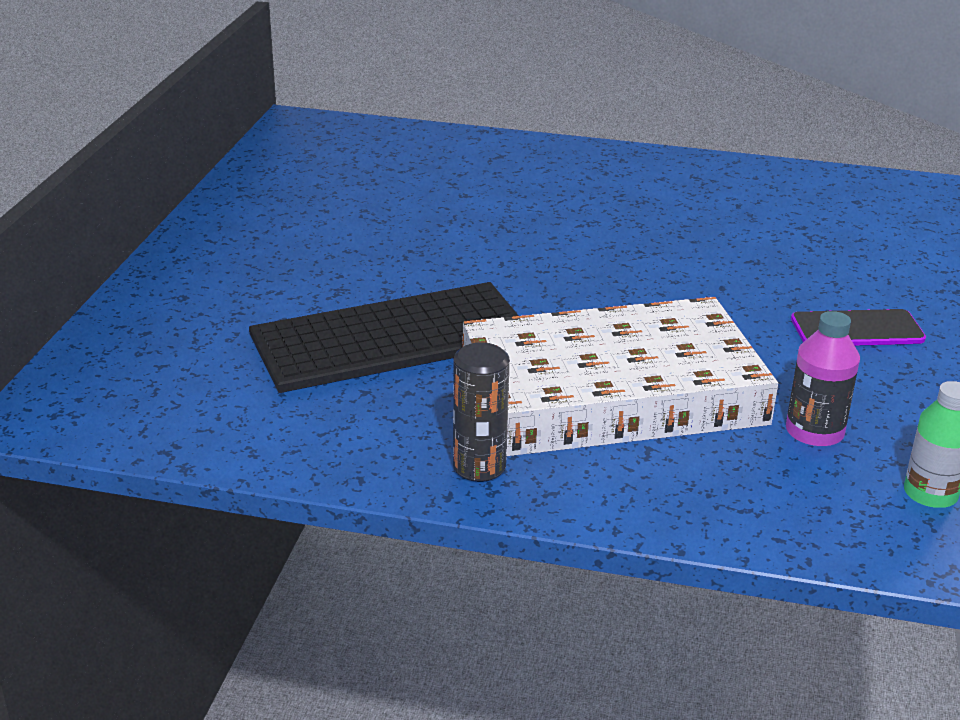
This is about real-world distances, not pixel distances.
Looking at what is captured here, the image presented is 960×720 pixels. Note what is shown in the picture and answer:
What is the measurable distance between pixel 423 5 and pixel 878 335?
13.487ft

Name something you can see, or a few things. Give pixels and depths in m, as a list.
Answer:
- phone [867, 326]: 1.567 m
- can [480, 411]: 1.267 m

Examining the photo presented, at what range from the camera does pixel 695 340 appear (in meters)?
1.445

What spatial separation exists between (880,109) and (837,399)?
3.421 meters

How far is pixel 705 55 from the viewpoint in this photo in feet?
16.142

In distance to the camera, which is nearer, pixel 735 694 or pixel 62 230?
pixel 62 230

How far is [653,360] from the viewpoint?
141.0 centimetres

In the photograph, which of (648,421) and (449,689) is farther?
(449,689)

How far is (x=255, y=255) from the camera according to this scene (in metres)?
1.706

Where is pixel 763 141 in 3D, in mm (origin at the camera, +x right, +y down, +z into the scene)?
(902, -695, 4256)

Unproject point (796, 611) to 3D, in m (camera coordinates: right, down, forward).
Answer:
(0.577, 0.458, 2.436)

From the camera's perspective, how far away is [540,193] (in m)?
1.875

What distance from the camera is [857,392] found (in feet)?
4.802

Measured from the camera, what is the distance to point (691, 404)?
4.493ft

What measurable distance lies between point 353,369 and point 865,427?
0.550 metres

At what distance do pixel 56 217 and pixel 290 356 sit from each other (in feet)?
1.019

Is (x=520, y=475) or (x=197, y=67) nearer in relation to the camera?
(x=520, y=475)

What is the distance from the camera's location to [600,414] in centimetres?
135.1
